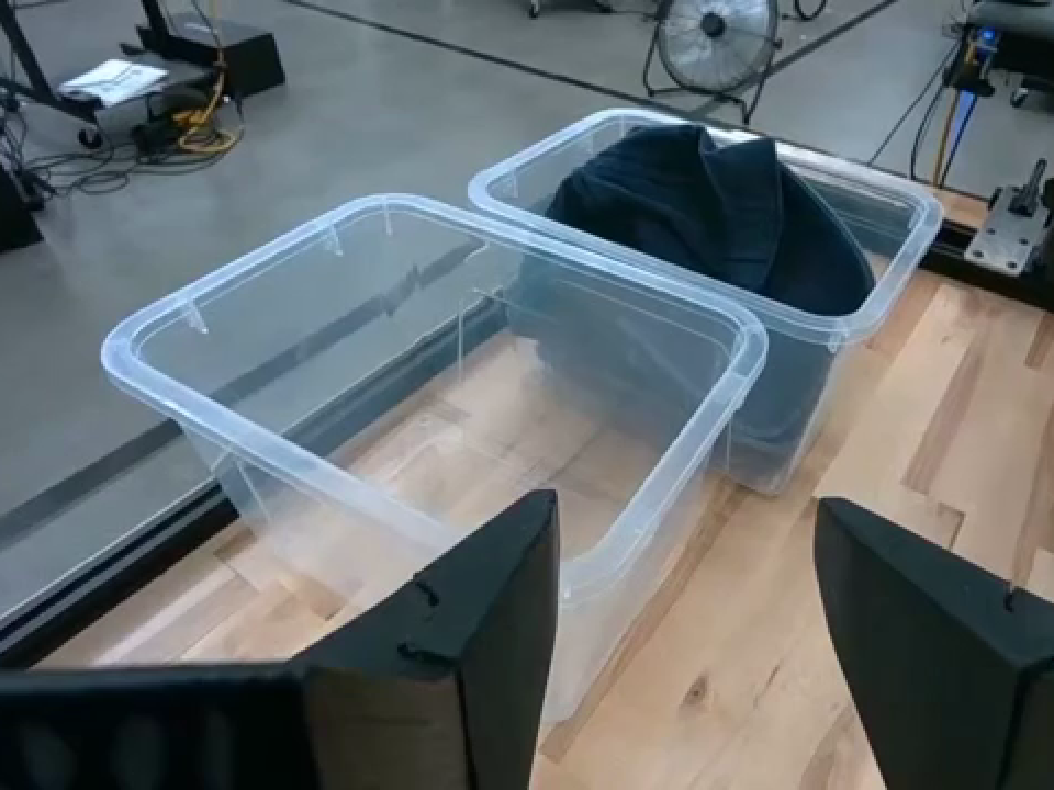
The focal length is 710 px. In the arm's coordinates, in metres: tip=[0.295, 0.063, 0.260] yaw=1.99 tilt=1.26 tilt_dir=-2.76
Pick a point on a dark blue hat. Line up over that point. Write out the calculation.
Dark blue hat: at (705, 209)
Where the gripper would land: below the image
Error right in the image ≈ 0.046 m
Error up in the image ≈ 0.367 m
Image right, in the arm's axes = (cos(yaw), sin(yaw)) = (cos(1.99), sin(1.99)) = (-0.407, 0.913)
Image up, in the arm's axes = (-sin(yaw), cos(yaw)) = (-0.913, -0.407)
Move = error right · image right + error up · image up = 0.046 · (-0.407, 0.913) + 0.367 · (-0.913, -0.407) = (-0.354, -0.107) m
Goal = tip + move = (0.295, 0.063) + (-0.354, -0.107) = (-0.059, -0.044) m
Length of the move = √((-0.354)² + (-0.107)²) = 0.370 m
Lined up to begin with (within 0.02 m)? 0.370 ≥ 0.02, so no
